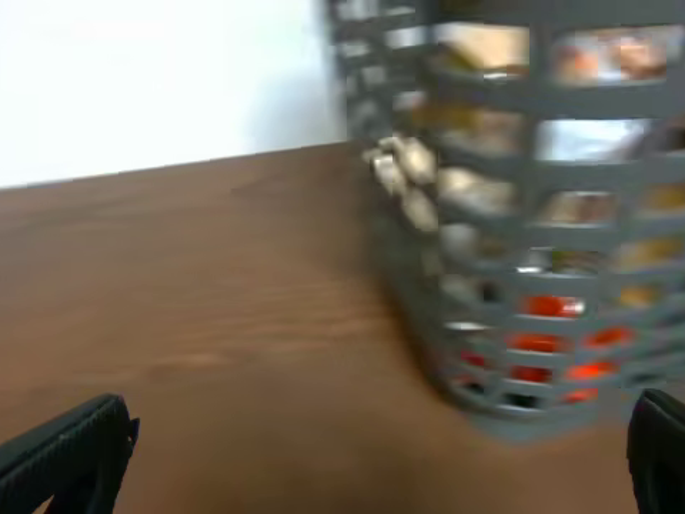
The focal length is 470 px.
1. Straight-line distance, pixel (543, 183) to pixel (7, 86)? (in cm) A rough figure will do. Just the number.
61
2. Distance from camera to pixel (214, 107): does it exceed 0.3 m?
Yes
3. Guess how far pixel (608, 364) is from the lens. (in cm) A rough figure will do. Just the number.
21
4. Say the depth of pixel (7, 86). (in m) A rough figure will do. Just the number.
0.53
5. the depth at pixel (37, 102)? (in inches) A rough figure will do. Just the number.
21
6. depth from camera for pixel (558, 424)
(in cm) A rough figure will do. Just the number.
26
